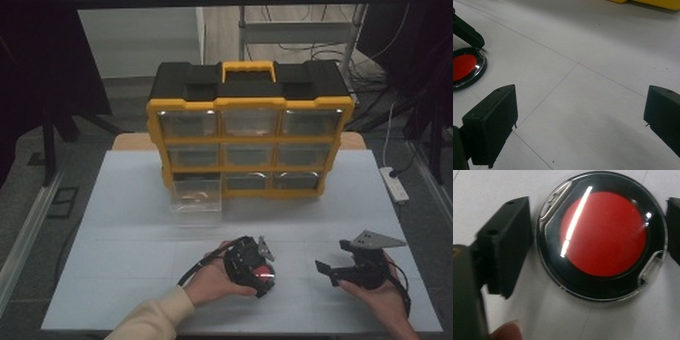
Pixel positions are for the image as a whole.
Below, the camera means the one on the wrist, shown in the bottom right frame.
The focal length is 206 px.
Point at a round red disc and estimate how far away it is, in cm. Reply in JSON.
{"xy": [601, 233], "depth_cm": 9.9}
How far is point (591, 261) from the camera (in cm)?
9.7
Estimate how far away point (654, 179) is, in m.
0.113
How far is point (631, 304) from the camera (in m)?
0.101
